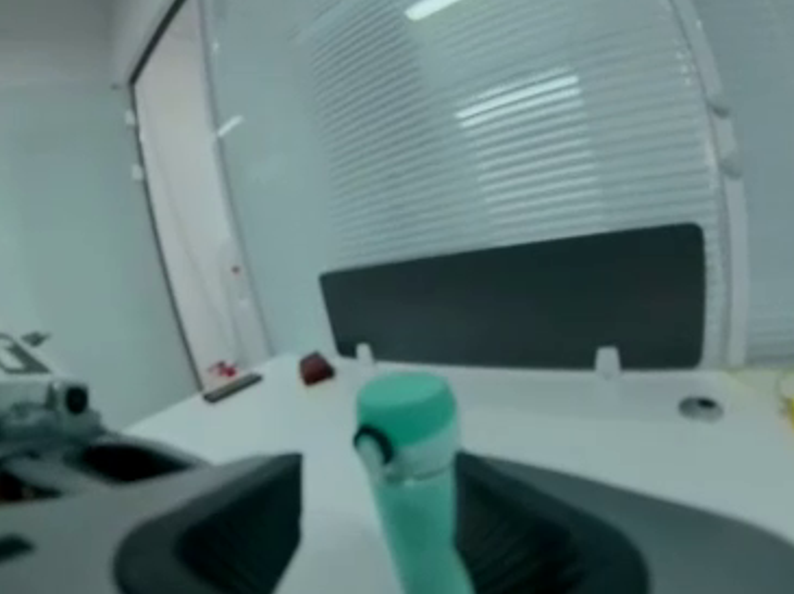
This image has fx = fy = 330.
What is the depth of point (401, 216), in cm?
70.2
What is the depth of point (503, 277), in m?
0.570
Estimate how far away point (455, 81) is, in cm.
55.4
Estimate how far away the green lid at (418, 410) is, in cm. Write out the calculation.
Physical size: about 5.2 cm
Edge pixels: (357, 410), (455, 410)
Apparent size = 455 - 357 = 98 px
Depth = focal length * physical size / apparent size = 330 * 5.2 / 98 = 17.5 cm
